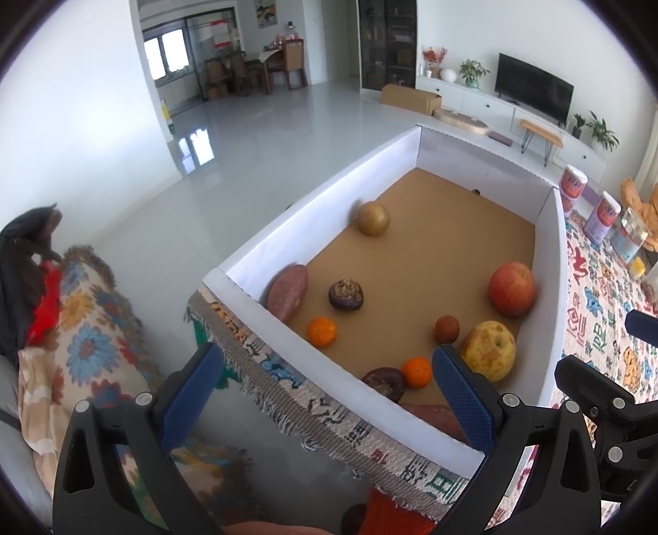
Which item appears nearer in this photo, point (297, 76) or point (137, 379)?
point (137, 379)

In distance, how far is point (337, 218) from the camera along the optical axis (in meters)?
0.339

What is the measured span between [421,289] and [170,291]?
1081 mm

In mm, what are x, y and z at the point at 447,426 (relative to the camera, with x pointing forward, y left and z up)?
(174, -107, -134)

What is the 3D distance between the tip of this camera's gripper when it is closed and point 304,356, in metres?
0.043

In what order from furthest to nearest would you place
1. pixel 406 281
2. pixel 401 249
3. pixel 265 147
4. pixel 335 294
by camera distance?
1. pixel 265 147
2. pixel 401 249
3. pixel 406 281
4. pixel 335 294

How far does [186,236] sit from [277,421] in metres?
1.254

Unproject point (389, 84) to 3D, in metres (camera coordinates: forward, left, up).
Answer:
(2.229, -0.723, 2.119)

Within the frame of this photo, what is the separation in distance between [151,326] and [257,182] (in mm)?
1041

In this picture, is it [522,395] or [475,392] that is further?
[522,395]

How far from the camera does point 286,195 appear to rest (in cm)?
137.1

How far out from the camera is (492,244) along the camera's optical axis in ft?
1.115

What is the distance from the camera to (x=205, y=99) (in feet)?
11.754

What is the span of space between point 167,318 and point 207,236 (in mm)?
482

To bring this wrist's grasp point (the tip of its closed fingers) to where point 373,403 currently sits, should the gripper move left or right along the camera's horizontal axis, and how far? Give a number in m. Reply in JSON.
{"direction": "right", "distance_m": 0.030}

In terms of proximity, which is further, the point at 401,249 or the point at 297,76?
the point at 297,76

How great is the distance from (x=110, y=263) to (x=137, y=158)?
70.2cm

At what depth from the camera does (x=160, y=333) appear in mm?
871

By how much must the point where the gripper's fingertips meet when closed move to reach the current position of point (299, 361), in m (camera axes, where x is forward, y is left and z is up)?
(0.032, 0.017, -0.025)

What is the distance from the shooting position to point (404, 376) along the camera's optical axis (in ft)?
0.726

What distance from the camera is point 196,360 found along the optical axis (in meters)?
0.083

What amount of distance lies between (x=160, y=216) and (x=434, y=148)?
1567 millimetres

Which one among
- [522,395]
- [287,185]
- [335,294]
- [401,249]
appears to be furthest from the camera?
[287,185]

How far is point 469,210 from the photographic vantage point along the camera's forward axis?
1.285 feet

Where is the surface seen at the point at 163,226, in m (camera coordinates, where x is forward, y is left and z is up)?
(1.283, 0.971, 0.275)

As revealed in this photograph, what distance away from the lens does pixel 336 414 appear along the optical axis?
0.222 metres

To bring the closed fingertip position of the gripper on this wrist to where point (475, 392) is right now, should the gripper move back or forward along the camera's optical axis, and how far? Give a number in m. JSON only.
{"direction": "back", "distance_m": 0.063}
